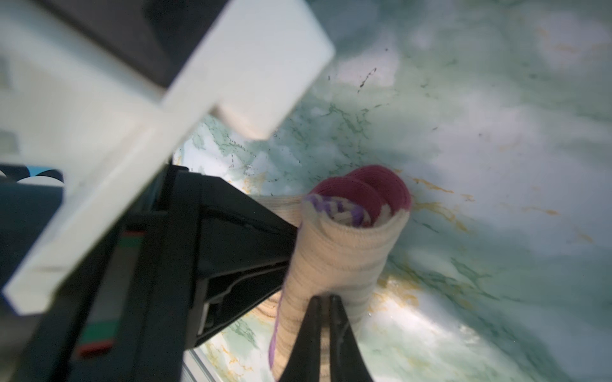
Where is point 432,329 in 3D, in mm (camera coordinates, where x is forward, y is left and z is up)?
(110, -56, -70)

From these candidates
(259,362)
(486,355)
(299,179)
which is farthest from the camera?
(259,362)

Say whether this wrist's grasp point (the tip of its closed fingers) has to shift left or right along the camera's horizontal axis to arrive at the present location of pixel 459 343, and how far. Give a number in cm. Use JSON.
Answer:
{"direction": "right", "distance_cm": 6.7}

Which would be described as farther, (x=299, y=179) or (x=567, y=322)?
(x=299, y=179)

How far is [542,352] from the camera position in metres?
0.09

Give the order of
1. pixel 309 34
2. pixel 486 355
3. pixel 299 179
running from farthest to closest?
pixel 299 179, pixel 486 355, pixel 309 34

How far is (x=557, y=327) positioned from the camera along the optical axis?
3.37 inches

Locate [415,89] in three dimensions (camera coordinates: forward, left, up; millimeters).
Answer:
(109, -47, 46)

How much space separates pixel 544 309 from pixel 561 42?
0.10 m

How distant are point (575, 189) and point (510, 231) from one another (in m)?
0.03

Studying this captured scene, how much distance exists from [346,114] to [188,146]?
0.612ft

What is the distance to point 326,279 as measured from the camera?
8.9 cm

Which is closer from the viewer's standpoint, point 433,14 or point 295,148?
point 433,14

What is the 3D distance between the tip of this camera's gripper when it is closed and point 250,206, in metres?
0.05

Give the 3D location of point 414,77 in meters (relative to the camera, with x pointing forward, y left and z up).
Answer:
(0.109, -0.047, 0.052)

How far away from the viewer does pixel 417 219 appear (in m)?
0.11

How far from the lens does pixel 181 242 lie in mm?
71

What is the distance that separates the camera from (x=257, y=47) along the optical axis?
39 mm

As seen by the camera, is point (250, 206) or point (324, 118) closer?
point (250, 206)

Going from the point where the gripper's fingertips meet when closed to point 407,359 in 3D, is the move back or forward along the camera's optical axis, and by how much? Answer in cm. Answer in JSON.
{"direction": "forward", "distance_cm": 2.3}

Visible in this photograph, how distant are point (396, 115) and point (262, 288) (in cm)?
11.4

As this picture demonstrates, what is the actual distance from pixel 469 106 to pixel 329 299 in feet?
0.33

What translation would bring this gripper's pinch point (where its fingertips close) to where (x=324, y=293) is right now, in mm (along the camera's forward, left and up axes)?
(-4, -2, 8)

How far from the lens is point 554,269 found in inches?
3.36

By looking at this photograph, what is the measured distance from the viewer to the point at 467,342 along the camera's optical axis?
102mm

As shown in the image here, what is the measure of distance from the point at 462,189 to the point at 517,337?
6.4cm

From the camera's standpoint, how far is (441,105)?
104 mm
